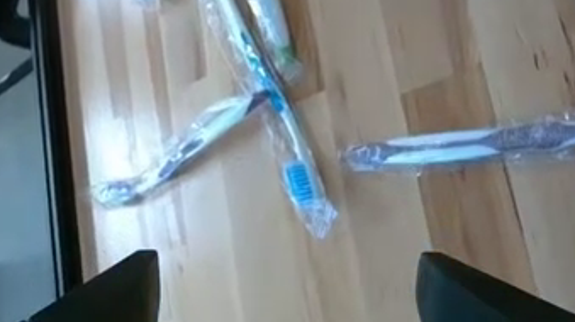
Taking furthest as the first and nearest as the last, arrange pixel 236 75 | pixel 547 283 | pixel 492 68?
pixel 236 75 > pixel 492 68 > pixel 547 283

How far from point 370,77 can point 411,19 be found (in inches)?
1.41

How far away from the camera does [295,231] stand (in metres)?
0.330

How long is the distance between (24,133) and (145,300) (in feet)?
8.540

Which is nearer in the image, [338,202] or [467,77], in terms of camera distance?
[467,77]

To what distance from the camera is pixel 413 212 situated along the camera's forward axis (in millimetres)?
285

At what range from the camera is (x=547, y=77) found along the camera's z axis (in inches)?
9.90

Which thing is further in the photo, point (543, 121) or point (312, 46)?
point (312, 46)

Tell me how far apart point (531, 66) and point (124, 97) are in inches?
12.15

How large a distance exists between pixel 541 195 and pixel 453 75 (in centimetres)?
7.1

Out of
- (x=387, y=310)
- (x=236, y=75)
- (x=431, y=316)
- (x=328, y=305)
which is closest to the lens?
(x=431, y=316)

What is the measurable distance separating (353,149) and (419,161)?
0.132ft

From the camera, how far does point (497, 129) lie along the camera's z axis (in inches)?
10.27

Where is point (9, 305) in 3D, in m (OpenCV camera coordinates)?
(-1.274, 0.663, 2.391)

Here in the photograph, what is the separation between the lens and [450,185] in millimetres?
274

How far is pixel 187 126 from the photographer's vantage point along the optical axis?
1.301 ft

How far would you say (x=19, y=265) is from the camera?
2353 millimetres

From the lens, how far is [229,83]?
37.3 centimetres

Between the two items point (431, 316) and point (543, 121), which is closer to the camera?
point (431, 316)

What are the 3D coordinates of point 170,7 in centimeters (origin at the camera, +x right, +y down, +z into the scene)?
(-8.9, -11.5, 41.5)

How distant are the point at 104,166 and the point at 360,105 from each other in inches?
9.77

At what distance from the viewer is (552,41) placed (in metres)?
0.252

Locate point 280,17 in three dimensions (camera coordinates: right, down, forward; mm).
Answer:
(-5, -87, 341)
